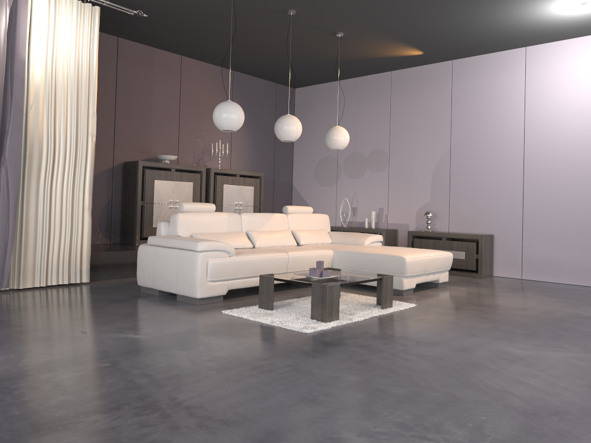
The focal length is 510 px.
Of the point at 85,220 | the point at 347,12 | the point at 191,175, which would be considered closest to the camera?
the point at 85,220

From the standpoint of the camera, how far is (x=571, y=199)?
6199 mm

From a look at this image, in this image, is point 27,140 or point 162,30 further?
point 162,30

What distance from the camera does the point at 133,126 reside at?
6.86 m

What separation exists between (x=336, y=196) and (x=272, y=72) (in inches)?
89.8

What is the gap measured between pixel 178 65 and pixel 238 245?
3.47m

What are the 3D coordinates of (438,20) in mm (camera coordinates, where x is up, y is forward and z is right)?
(1992, 5789, 1618)

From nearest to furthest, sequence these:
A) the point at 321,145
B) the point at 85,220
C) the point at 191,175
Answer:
the point at 85,220 → the point at 191,175 → the point at 321,145

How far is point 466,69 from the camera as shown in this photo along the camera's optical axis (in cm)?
714

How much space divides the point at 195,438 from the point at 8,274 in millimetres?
3417

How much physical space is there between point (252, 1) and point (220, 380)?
418cm

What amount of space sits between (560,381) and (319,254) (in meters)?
3.00

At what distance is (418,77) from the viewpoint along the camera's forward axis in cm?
763

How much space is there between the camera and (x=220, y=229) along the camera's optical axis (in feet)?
17.1

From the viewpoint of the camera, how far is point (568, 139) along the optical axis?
6240 mm

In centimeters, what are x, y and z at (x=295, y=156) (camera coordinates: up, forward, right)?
(72, 921, 1)

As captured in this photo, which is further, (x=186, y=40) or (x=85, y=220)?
(x=186, y=40)

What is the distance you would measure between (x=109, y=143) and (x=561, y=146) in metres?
5.68

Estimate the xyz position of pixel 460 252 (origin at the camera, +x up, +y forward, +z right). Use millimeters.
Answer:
(-738, 6653, 2152)

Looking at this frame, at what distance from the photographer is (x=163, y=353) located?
9.34 ft

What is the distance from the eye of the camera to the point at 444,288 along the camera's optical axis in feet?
18.2

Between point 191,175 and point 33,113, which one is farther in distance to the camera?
point 191,175

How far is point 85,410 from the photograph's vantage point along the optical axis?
79.8 inches
